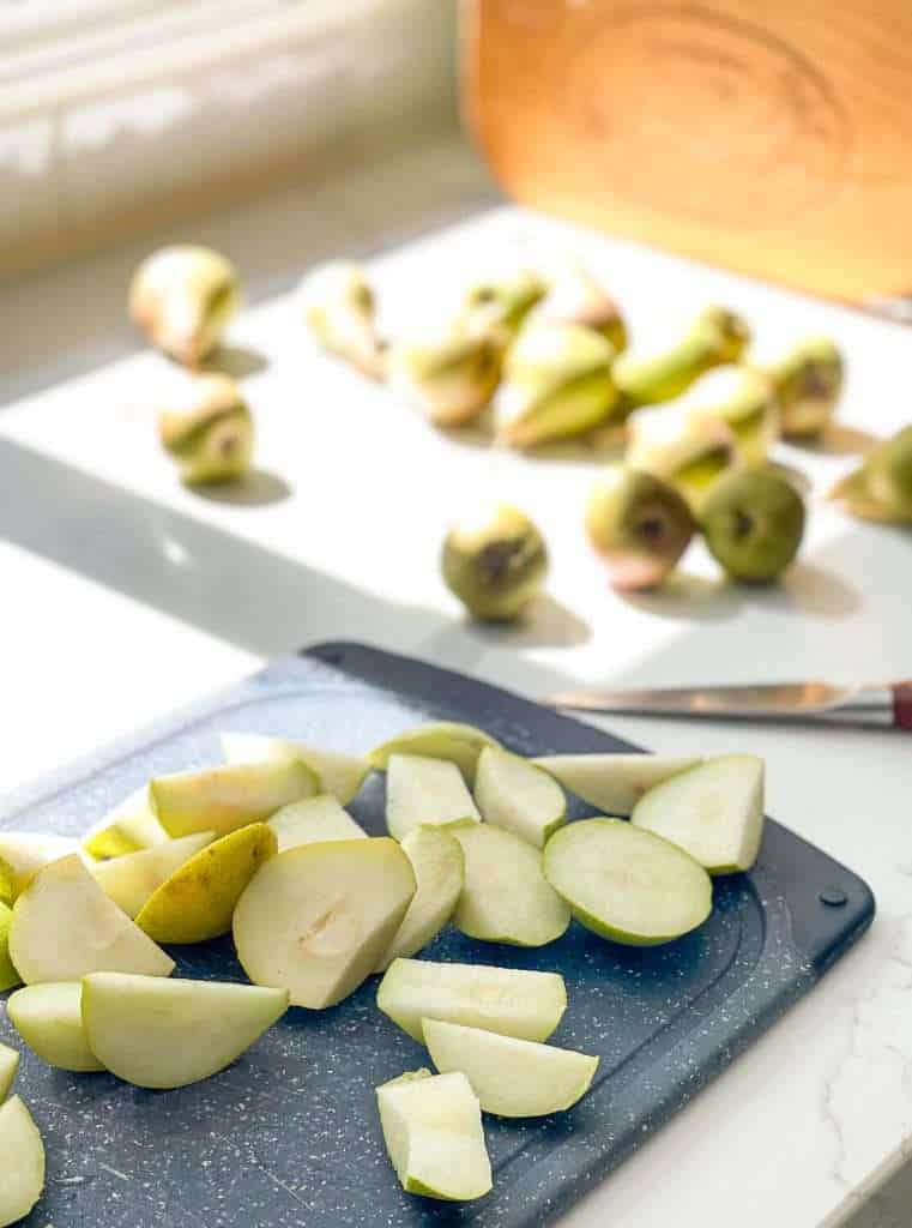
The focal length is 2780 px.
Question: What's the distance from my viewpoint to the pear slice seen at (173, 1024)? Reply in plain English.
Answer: As far as I can tell, the pear slice seen at (173, 1024) is 0.863 m from the camera.

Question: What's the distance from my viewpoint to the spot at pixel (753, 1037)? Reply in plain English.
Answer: As far as I can tell, the spot at pixel (753, 1037) is 0.901 m from the camera.

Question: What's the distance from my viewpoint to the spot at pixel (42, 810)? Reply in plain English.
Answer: As far as I can tell, the spot at pixel (42, 810) is 0.998 m from the camera.

